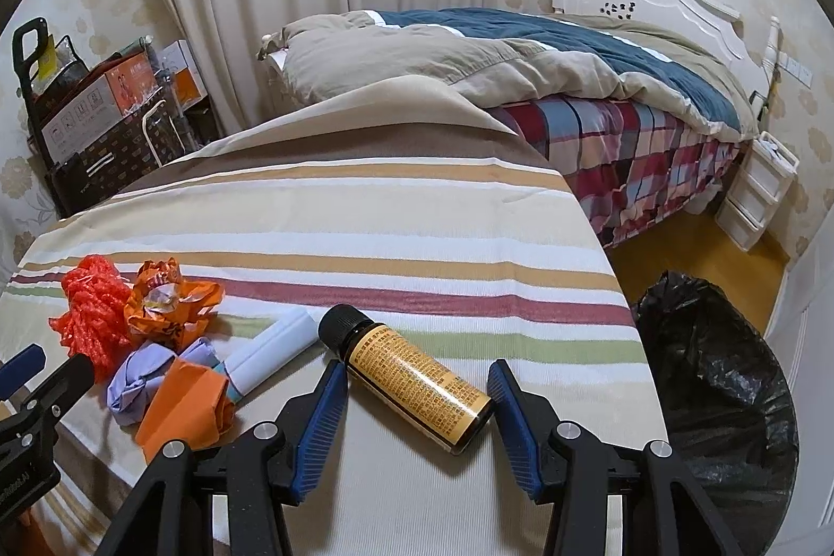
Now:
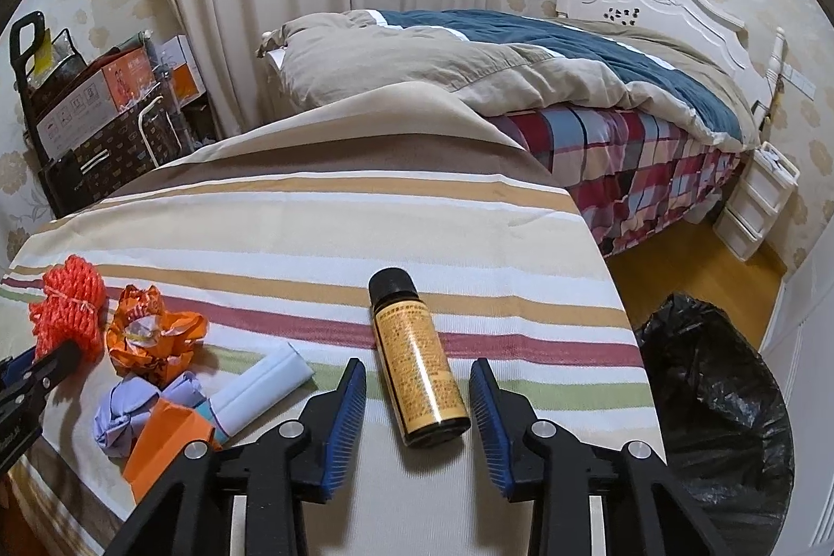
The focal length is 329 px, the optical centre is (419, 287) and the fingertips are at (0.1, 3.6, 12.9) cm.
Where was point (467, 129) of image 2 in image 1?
[464, 117]
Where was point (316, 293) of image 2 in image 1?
[325, 264]
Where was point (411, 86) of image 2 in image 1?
[410, 79]
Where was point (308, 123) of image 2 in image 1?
[313, 115]
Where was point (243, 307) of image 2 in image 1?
[256, 279]
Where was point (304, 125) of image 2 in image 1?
[310, 117]
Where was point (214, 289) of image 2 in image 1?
[228, 266]
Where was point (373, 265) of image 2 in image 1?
[378, 239]
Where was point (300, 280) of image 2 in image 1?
[310, 254]
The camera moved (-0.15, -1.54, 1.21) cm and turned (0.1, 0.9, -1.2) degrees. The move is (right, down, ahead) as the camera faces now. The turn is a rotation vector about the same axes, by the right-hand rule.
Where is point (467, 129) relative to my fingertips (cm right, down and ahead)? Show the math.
Same point in image 1: (464, 117)
Lens distortion: too large to triangulate
Estimated depth ~ 21.0 cm
Right of the camera ~ 3.4 cm
Down from the camera ~ -11.1 cm
Offset = (right, down, depth) - fingertips = (3.4, -11.1, 21.0) - (0.1, 3.6, 12.9) = (3.3, -14.7, 8.1) cm
Would the fingertips close on that exact spot? no
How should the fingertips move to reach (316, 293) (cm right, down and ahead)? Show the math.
Same point in image 1: (325, 264)
Lens distortion: small
With the camera's turn undone = (325, 264) rotated by (-0.1, -0.9, 1.2) degrees = (320, 262)
Parallax in y = 262 - 293 = -31 px
Pixels from centre = 262 - 287 = -25 px
Depth = (focal length * move down - pixels from centre * move ahead) / parallax = (329 * (-1.54) - (-25) * 1.21) / (-31) = (-506.66 - (-30.25)) / (-31) = -476.41 / (-31) = 15.4 cm
Right of the camera ~ -5.0 cm
Down from the camera ~ 0.3 cm
Offset = (right, down, depth) - fingertips = (-5.0, 0.3, 15.4) - (0.1, 3.6, 12.9) = (-5.1, -3.3, 2.5) cm
Would the fingertips close on that exact spot? no
